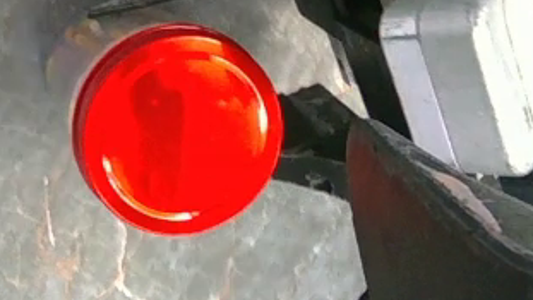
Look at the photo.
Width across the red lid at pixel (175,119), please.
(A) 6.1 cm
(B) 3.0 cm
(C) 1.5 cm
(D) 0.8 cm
(A) 6.1 cm
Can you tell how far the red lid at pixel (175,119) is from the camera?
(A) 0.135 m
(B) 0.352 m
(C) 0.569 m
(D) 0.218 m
(D) 0.218 m
